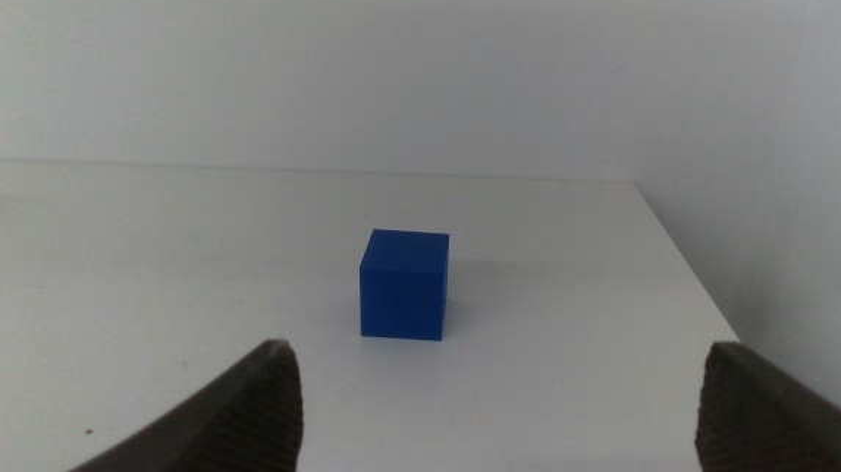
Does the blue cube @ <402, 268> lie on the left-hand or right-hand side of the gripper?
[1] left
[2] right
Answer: 1
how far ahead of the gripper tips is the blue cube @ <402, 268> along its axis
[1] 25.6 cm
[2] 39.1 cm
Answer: 1
